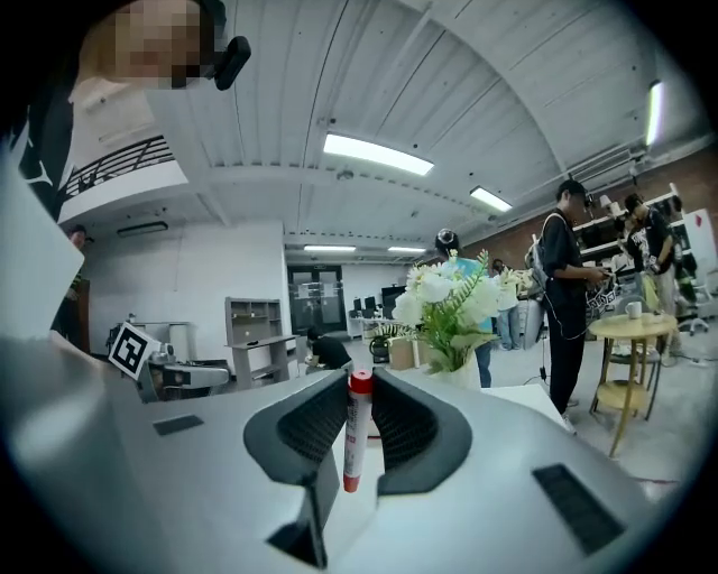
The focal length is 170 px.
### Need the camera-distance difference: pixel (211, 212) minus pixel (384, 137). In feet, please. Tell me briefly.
Estimated 2.3 feet.

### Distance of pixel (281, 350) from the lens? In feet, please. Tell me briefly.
That's 7.4 feet.

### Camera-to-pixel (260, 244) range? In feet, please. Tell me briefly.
About 9.2 feet from the camera.

